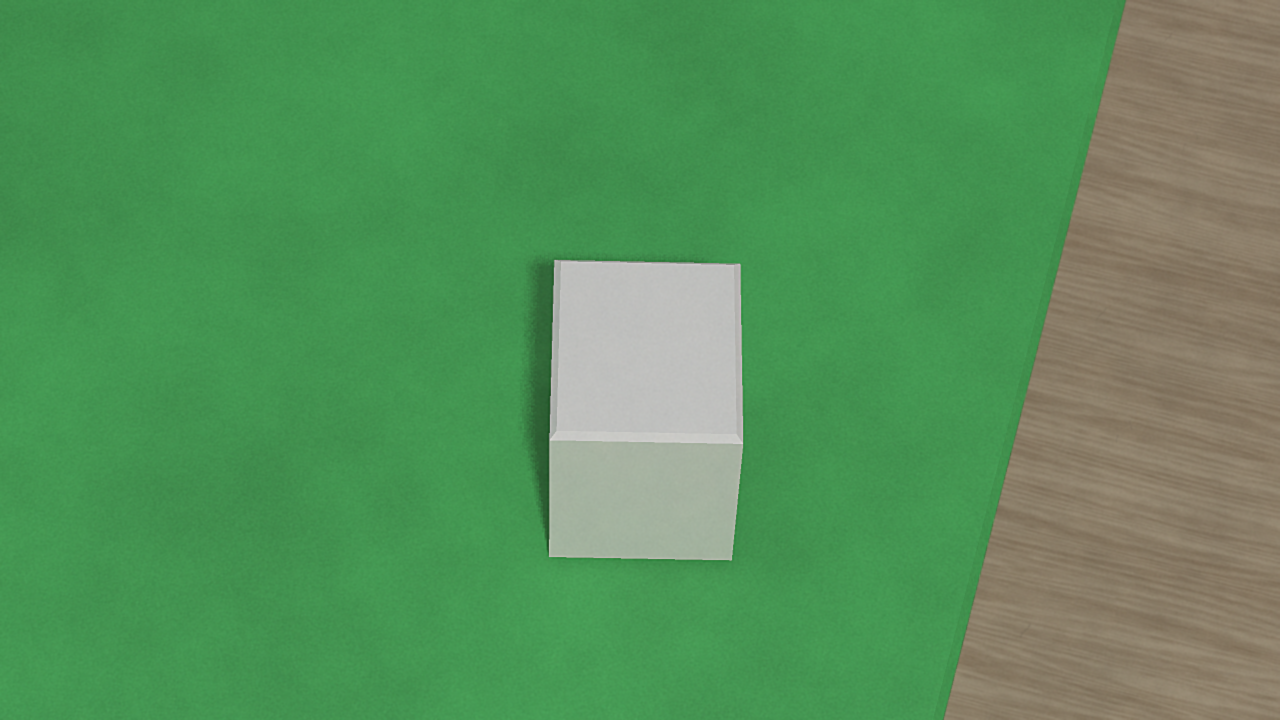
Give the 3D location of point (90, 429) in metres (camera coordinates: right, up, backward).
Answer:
(-0.124, -0.016, -0.681)

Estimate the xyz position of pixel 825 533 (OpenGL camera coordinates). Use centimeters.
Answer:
(4.1, -3.8, -67.1)

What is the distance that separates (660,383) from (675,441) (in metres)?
0.01

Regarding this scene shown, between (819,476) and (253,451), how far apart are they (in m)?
0.13

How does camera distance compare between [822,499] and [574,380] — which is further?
[822,499]

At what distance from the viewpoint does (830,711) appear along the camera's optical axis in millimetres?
645

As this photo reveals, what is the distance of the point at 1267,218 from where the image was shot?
161.7 centimetres

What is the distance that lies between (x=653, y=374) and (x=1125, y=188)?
1.03 metres

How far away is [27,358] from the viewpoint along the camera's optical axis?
2.270ft

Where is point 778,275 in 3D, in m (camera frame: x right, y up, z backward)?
(0.033, 0.020, -0.711)

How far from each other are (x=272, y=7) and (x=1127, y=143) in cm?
95.9

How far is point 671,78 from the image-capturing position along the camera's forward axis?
0.74m

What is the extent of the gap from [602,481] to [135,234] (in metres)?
0.14

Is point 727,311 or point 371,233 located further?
point 371,233

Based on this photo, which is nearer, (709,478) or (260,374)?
(709,478)

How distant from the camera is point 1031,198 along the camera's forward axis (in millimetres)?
726

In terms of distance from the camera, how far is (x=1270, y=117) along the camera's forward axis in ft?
5.44

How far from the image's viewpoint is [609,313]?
2.107ft

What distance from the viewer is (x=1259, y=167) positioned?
1637 millimetres

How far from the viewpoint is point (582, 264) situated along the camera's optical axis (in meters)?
0.65

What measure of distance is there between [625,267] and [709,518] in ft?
0.19
